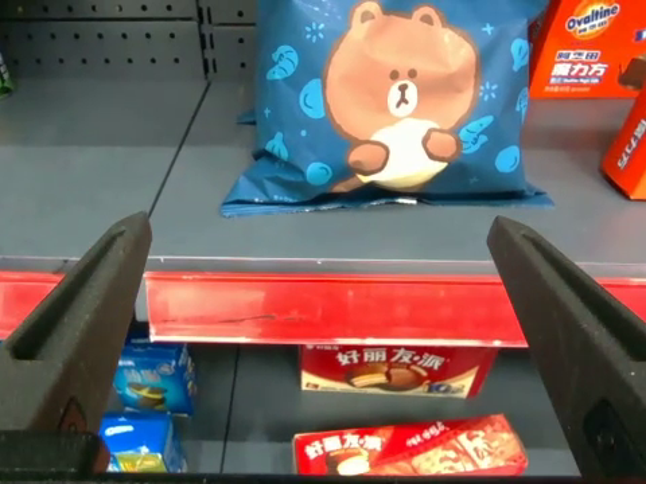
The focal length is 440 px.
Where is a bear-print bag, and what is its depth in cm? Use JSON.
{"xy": [393, 75], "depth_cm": 24.6}
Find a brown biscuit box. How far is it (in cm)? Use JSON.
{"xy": [403, 370], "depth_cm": 63.0}
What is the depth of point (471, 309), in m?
0.249
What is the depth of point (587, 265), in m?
0.248
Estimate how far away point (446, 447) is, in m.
0.488
